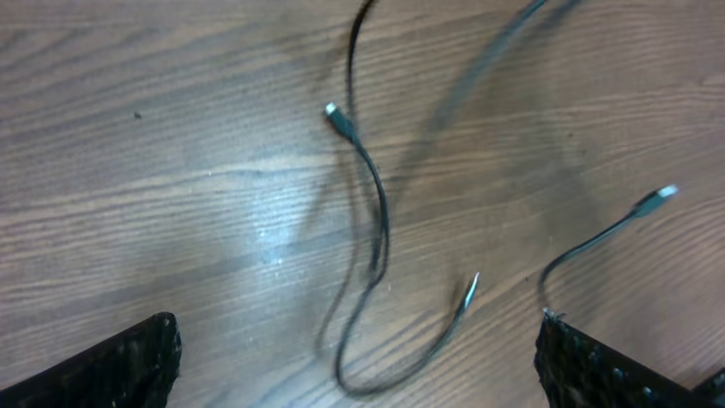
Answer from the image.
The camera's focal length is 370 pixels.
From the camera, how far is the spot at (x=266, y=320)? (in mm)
286 millimeters
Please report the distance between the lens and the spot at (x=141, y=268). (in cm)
26.2 centimeters
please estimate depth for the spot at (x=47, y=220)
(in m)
0.247 meters
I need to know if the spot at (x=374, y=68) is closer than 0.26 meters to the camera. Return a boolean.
false
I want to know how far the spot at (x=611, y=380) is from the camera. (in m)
0.068 meters
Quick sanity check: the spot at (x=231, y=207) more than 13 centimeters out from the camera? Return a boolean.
true
